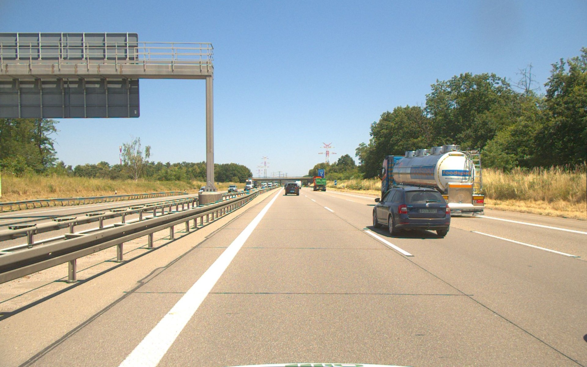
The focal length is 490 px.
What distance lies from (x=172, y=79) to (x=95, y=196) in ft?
130

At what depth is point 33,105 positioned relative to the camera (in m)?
27.7

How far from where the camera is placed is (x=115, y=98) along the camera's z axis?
27878mm

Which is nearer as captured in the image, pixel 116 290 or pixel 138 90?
pixel 116 290

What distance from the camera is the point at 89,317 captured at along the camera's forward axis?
18.2 feet

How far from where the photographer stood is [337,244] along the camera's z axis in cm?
1261

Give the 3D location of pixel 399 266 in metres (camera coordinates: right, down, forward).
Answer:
(1.90, 1.55, 9.28)

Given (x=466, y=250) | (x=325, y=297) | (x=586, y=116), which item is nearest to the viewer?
(x=325, y=297)

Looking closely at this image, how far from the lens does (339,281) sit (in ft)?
25.6

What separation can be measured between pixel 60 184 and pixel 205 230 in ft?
153

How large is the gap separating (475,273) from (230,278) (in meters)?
4.30

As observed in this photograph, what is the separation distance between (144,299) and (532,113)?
5694 cm

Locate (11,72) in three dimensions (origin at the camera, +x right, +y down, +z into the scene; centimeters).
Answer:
(-1535, -550, 2639)

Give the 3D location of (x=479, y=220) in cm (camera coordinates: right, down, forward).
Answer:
(807, 171, 2197)

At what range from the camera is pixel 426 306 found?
6266mm

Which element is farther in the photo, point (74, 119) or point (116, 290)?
point (74, 119)

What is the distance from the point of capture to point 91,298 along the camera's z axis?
6.52 metres

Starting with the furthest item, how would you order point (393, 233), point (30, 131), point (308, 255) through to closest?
point (30, 131), point (393, 233), point (308, 255)

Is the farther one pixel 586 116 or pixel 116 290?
pixel 586 116

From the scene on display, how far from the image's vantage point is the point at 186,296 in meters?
6.70

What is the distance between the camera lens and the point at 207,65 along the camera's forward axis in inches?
1057

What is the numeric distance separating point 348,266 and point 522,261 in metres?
3.71

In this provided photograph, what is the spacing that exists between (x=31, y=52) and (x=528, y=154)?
4773cm
